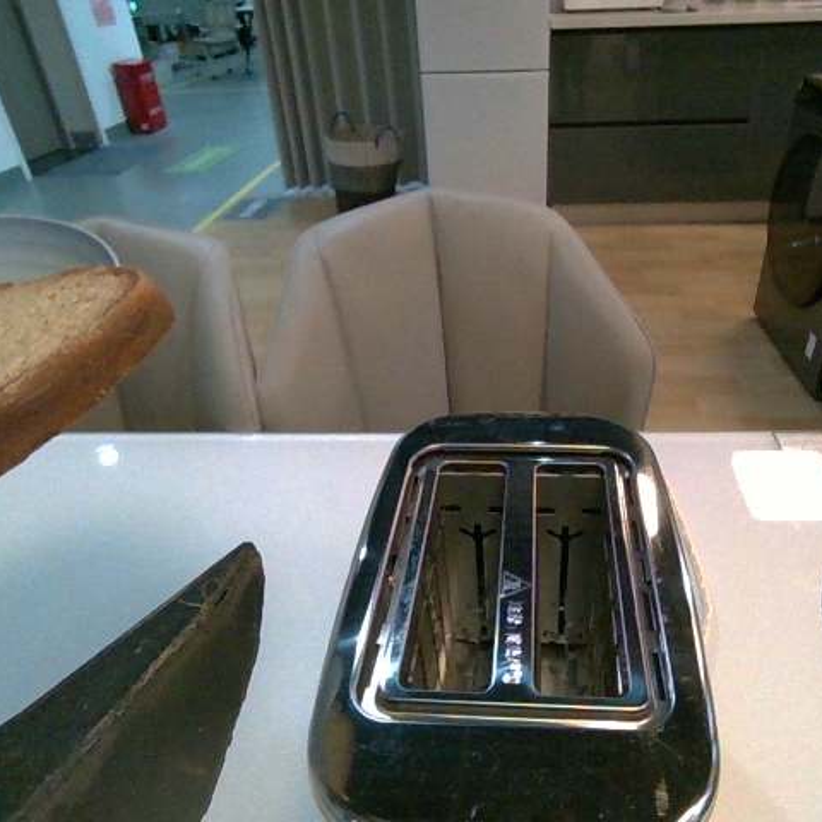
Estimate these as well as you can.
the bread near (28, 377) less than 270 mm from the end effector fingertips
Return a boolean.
true
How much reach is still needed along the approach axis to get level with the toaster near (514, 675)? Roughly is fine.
around 0.08 m
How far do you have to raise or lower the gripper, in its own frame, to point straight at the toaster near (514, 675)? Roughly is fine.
down 0.12 m
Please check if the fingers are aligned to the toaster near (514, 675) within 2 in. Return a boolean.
false
